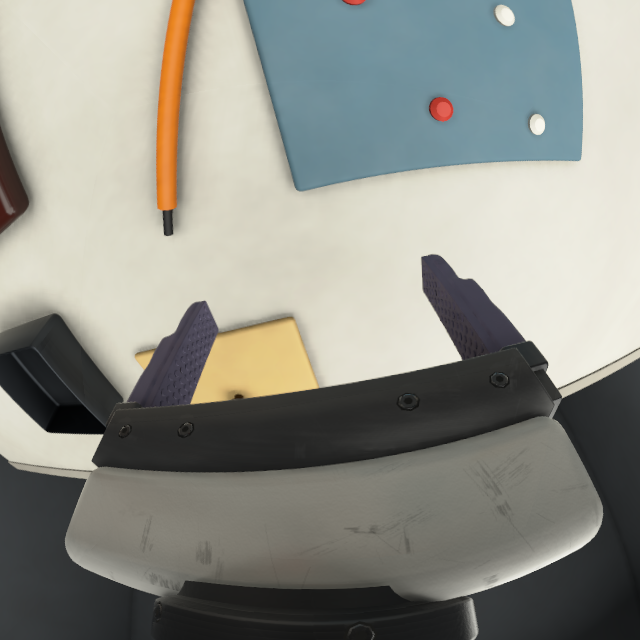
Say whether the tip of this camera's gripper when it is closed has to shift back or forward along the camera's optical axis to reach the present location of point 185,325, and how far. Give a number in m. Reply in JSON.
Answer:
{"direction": "back", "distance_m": 0.019}

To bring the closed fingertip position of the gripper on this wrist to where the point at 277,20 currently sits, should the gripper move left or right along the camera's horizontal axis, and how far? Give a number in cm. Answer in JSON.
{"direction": "left", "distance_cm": 2.0}

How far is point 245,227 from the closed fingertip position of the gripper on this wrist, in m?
0.084

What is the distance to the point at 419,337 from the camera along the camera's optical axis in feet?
0.923

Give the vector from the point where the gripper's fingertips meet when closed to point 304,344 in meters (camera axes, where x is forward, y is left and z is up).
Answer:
(0.121, 0.010, -0.035)

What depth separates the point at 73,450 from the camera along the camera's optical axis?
1.315 feet

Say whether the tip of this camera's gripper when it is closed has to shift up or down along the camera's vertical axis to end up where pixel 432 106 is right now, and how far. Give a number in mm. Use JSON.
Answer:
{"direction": "up", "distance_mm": 115}

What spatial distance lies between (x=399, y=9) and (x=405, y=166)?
0.342 ft

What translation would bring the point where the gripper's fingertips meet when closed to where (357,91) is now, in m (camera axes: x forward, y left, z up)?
(-0.012, -0.025, 0.118)

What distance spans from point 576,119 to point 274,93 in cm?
22.7

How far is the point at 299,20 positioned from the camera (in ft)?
0.358

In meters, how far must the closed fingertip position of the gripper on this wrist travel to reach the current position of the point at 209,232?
0.099

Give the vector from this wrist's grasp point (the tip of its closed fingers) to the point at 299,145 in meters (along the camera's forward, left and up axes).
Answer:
(0.007, 0.009, 0.090)

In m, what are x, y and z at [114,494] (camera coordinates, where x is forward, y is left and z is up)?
(0.049, 0.045, -0.039)

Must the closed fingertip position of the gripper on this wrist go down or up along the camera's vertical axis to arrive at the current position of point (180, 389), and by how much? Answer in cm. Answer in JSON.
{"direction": "down", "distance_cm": 4.1}

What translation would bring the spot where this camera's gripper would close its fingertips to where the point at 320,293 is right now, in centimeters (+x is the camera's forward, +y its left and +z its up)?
(8.8, -0.4, 0.8)

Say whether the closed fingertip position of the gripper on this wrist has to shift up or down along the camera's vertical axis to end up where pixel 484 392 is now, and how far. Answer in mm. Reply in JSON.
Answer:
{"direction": "down", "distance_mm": 28}

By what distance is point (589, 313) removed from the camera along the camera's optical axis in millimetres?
291

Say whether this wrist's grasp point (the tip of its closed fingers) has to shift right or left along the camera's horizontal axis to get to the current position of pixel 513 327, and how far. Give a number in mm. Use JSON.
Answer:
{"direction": "right", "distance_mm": 66}

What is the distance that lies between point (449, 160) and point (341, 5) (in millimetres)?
120
